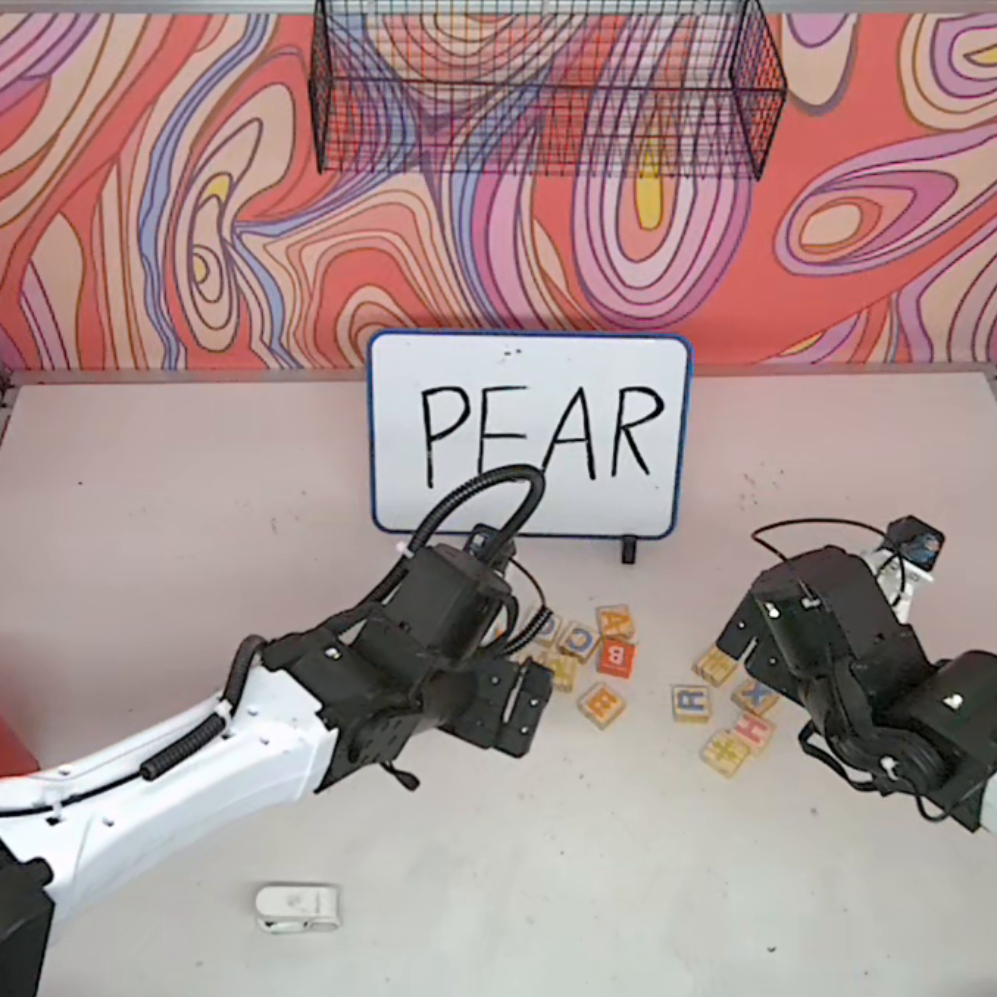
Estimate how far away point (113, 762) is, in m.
0.50
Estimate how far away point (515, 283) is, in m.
1.18
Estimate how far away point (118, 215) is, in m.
1.10
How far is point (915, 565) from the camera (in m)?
0.71
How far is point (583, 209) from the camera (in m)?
1.11
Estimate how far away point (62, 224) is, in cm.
110.8
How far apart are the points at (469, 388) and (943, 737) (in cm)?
55.7
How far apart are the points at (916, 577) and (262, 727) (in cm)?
43.6
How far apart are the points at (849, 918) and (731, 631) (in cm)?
29.0
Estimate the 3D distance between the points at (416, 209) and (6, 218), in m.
0.42
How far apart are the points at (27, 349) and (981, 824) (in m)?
1.07
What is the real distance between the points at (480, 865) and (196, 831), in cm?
41.3
